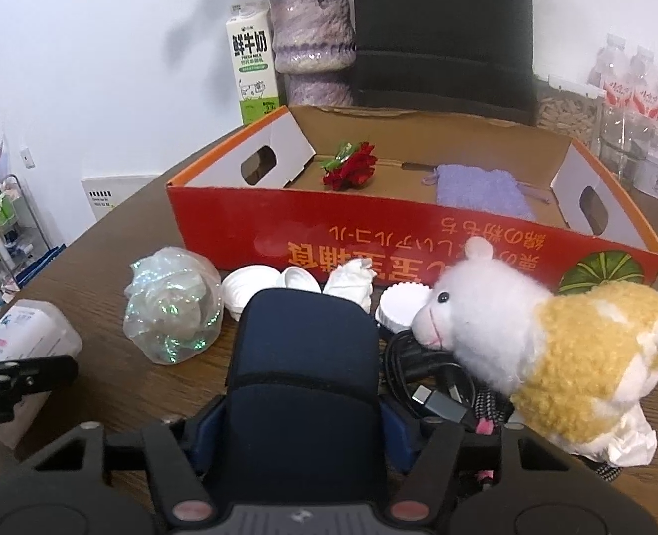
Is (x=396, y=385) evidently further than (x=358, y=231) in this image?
No

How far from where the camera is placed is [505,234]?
184 mm

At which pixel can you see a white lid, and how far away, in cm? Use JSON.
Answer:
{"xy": [401, 307], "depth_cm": 20.8}

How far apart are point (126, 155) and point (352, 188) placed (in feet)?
2.807

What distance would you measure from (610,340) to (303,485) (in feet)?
0.401

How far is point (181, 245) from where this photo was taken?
1.031ft

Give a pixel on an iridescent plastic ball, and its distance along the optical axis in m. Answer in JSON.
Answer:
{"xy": [173, 308], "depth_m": 0.186}

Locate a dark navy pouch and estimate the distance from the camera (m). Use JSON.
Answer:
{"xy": [302, 383], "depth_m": 0.128}

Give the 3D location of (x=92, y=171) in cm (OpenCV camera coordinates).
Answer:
(-76.7, -34.3, 101.5)

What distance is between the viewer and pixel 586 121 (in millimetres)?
411

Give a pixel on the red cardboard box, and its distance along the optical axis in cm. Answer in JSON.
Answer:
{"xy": [351, 249], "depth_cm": 22.3}

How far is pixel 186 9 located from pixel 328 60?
0.403 m

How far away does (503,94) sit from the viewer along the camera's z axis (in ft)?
1.449

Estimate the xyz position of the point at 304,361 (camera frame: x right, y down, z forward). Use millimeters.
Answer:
(-9, 35, 137)

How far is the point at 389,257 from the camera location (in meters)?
0.219

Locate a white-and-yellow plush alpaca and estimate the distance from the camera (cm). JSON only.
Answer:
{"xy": [549, 348], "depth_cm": 11.9}

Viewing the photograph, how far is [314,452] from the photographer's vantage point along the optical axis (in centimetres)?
10.9

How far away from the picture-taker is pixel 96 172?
1010 mm

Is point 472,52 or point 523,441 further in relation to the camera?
point 472,52

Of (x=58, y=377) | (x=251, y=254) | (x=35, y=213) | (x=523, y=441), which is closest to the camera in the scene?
(x=523, y=441)

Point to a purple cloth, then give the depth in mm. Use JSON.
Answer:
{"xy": [480, 194], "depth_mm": 333}

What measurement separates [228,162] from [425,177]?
0.671 feet

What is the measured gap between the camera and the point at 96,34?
0.693m
